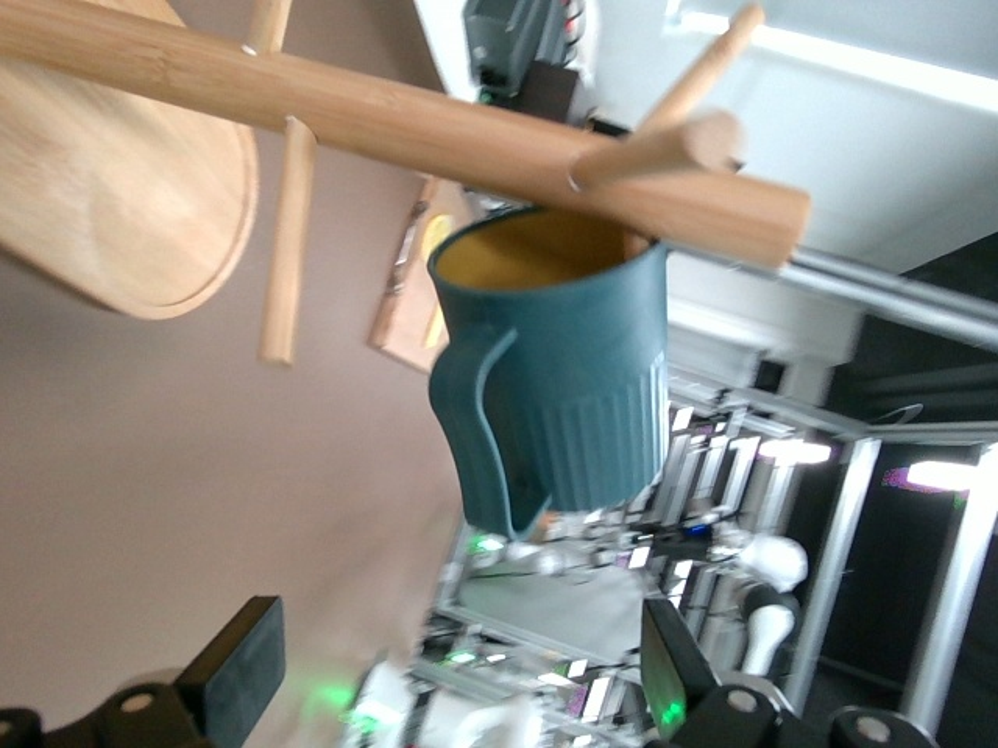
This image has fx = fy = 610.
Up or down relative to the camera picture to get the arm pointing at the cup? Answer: For pointing at the cup, the required shift in the wrist image is up.
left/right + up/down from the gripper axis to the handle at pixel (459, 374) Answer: Aligning the claw with the handle at pixel (459, 374) in the tool frame takes 0.2 centimeters to the left and 6.3 centimeters up.
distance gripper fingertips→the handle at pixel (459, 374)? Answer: The separation between the fingertips and the handle at pixel (459, 374) measures 6.4 centimeters.
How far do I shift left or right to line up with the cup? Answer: The left/right displacement of the cup relative to the tool tip is 2.4 centimeters to the right.
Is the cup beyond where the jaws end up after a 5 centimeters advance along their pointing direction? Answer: no
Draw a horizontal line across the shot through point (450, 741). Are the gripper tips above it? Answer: Yes.
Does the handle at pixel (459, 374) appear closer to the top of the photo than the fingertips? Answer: Yes.
